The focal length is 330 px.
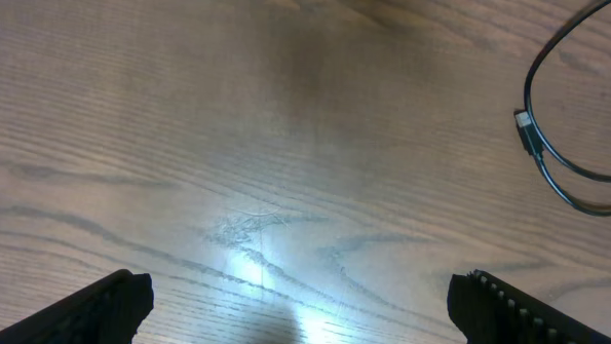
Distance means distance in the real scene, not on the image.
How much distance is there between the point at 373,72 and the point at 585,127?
20.5cm

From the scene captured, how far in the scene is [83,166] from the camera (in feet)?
1.016

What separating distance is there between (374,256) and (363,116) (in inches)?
5.18

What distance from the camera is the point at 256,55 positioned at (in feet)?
1.002

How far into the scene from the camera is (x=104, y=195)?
311 mm

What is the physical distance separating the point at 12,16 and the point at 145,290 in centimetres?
35.5

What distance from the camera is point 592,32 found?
1.000ft

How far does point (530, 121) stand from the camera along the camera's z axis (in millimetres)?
308

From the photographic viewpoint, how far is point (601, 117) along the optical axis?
1.015 ft

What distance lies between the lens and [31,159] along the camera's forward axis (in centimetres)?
30.9

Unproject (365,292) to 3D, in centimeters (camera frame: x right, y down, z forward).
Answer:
(5.7, 11.5, 31.8)

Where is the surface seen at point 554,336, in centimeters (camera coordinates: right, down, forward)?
(4.7, 3.1, 6.3)

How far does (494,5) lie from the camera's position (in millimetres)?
303

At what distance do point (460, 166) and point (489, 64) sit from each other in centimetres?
9.8

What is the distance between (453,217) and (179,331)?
28.4 cm

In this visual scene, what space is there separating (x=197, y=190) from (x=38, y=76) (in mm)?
182

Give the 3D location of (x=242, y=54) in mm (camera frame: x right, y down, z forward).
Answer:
(-58, -107, 305)

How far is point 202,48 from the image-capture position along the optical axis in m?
0.305
